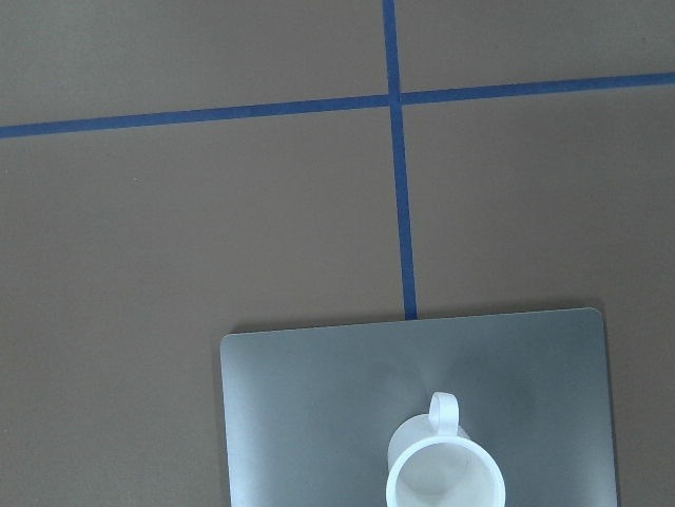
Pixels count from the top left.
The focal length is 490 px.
Q1. Estimate the true distance between the cup located at x=444, y=481 and the laptop located at x=315, y=413. Use millimeters.
A1. 113 millimeters

Q2. Looking at this photo, what's the depth of the laptop located at x=315, y=413? Use millimeters.
A2. 396 millimeters

Q3. Distance of the cup located at x=444, y=481 from the lens? Use millimeters.
A3. 384 millimeters

